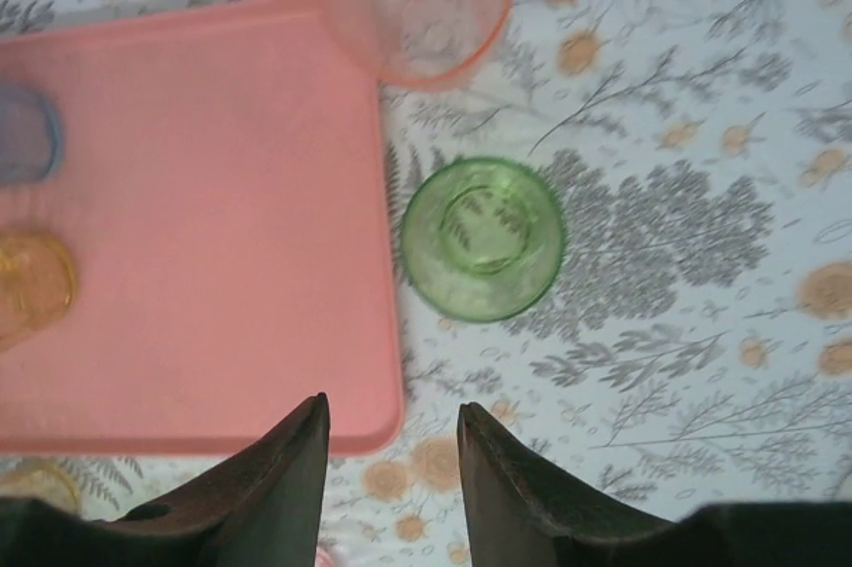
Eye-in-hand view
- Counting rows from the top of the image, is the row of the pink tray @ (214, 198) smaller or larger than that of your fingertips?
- The row number is smaller for the pink tray @ (214, 198).
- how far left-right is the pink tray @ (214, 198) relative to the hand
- 0.112 metres left, approximately.
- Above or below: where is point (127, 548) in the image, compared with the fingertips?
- Point (127, 548) appears below the fingertips in the image.
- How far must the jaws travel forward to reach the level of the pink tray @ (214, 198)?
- Still 0.204 metres.
